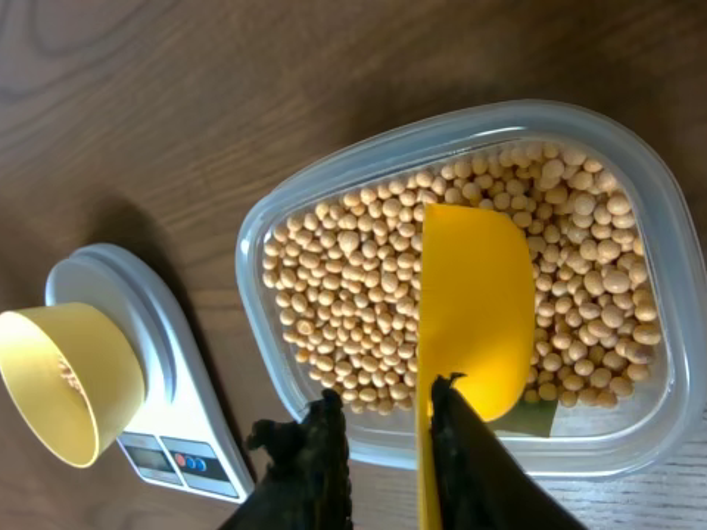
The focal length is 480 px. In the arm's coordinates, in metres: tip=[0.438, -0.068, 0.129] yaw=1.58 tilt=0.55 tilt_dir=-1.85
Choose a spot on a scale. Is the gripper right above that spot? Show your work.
Scale: pixel (177, 443)
Spot straight below the gripper: (532, 268)
Offset right in the image ≈ -0.255 m
Offset up in the image ≈ -0.184 m
Image right, in the arm's axes = (cos(yaw), sin(yaw)) = (cos(1.58), sin(1.58)) = (-0.009, 1.000)
Image up, in the arm's axes = (-sin(yaw), cos(yaw)) = (-1.000, -0.009)
Move = offset right · image right + offset up · image up = -0.255 · (-0.009, 1.000) + (-0.184) · (-1.000, -0.009) = (0.186, -0.253) m
Goal = tip + move = (0.438, -0.068) + (0.186, -0.253) = (0.624, -0.321) m
Length of the move = √(0.186² + (-0.253)²) = 0.314 m
Lined up (within 0.02 m)? 0.314 ≥ 0.02, so no
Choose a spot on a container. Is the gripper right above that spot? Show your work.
Container: pixel (606, 442)
Spot straight below the gripper: (532, 268)
Offset right in the image ≈ 0.040 m
Offset up in the image ≈ -0.033 m
Image right, in the arm's axes = (cos(yaw), sin(yaw)) = (cos(1.58), sin(1.58)) = (-0.009, 1.000)
Image up, in the arm's axes = (-sin(yaw), cos(yaw)) = (-1.000, -0.009)
Move = offset right · image right + offset up · image up = 0.040 · (-0.009, 1.000) + (-0.033) · (-1.000, -0.009) = (0.033, 0.040) m
Goal = tip + move = (0.438, -0.068) + (0.033, 0.040) = (0.471, -0.028) m
Length of the move = √(0.033² + 0.040²) = 0.052 m
Lined up (within 0.02 m)? 0.052 ≥ 0.02, so no
